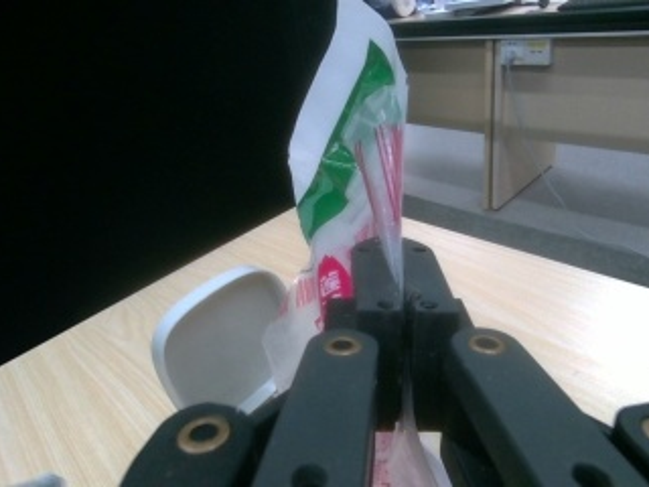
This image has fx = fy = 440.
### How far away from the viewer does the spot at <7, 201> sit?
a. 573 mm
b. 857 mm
a

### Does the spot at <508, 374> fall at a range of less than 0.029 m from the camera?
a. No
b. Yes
a

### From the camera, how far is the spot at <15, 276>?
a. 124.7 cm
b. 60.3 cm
b

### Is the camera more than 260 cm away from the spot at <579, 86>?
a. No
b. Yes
a

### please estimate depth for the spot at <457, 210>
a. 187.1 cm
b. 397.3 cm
a

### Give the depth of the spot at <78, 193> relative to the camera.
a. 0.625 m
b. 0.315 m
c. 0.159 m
a

